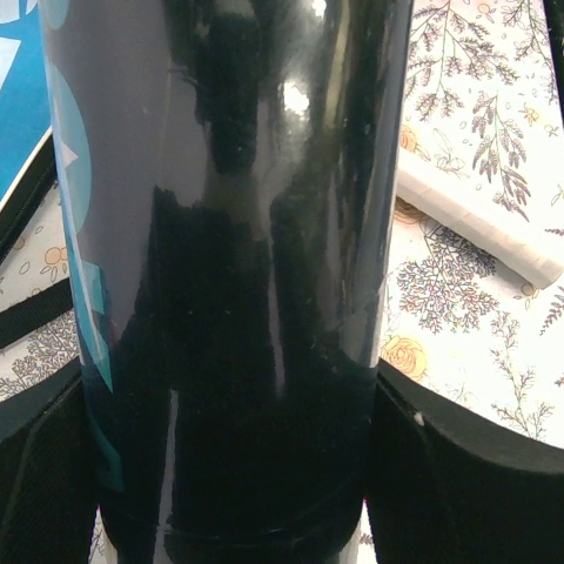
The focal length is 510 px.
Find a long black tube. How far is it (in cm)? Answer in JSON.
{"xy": [227, 128], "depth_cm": 6.9}
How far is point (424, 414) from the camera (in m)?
0.09
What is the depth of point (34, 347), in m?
0.29
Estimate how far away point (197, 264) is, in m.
0.07
